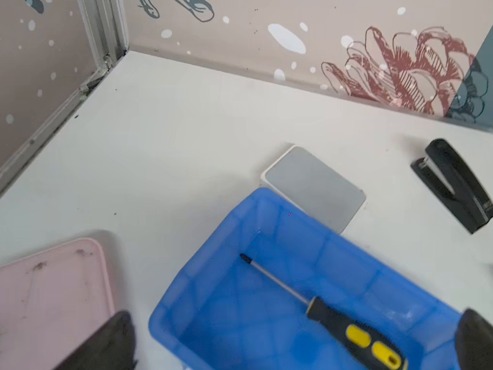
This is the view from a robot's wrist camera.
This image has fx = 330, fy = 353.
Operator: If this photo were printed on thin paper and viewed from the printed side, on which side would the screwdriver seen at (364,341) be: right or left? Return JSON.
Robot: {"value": "right"}
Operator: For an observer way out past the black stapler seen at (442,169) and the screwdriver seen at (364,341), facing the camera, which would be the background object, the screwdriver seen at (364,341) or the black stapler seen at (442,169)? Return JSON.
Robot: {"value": "the screwdriver"}
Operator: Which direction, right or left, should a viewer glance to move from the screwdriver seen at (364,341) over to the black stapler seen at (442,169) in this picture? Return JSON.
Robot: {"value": "right"}
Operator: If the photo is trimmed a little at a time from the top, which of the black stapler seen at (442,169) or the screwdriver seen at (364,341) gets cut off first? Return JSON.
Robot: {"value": "the black stapler"}
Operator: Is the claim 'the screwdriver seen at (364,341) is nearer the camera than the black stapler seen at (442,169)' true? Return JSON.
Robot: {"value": "yes"}
